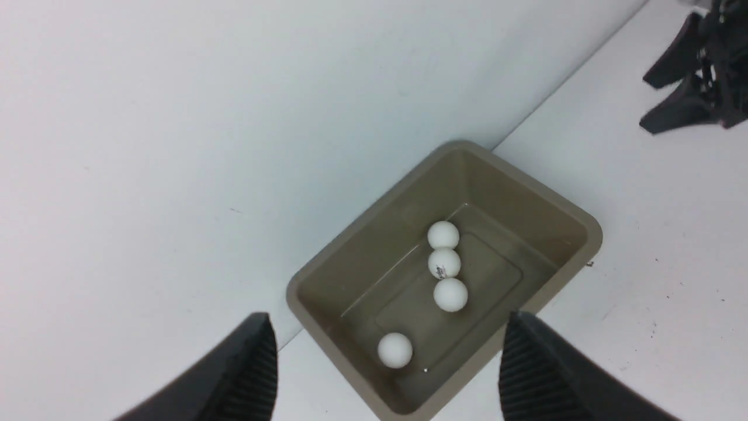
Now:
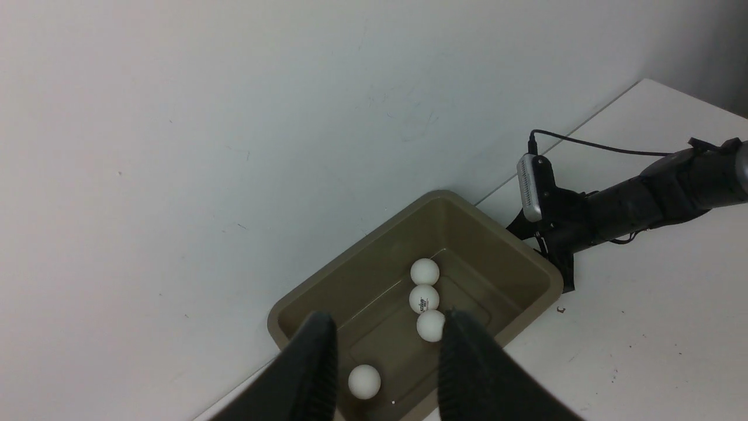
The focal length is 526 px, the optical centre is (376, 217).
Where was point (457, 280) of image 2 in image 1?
[482, 236]
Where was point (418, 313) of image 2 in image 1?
[438, 280]
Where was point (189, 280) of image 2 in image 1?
[195, 266]
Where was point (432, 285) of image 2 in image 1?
[453, 248]
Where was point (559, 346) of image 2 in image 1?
[595, 301]
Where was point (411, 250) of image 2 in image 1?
[427, 210]
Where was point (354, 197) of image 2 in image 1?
[364, 160]
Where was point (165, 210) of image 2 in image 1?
[158, 195]
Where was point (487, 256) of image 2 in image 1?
[512, 211]
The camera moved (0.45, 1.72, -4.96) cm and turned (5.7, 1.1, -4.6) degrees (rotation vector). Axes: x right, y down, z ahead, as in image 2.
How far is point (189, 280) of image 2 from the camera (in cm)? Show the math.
In image 1: (195, 266)
Lens distortion: small
Without the rotation = (195, 266) rotated by (-5.7, -1.1, 4.6) degrees = (176, 304)
Parallax in y = 304 - 280 = 24 px
Pixels from centre = 304 - 217 = 87 px
Depth = (focal length · move down - pixels from centre · move ahead) / parallax = (526 · 1.72 - 87 · (-4.96)) / 24 = (904.72 - (-431.52)) / 24 = 1336.24 / 24 = 55.7 cm
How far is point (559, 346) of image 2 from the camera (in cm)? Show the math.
In image 1: (595, 301)
Lens distortion: small
Without the rotation = (595, 301) rotated by (-5.7, -1.1, 4.6) degrees = (578, 372)
Parallax in y = 372 - 346 = 26 px
Pixels from centre = 372 - 217 = 155 px
Depth = (focal length · move down - pixels from centre · move ahead) / parallax = (526 · 1.72 - 155 · (-4.96)) / 26 = (904.72 - (-768.8)) / 26 = 1673.52 / 26 = 64.4 cm
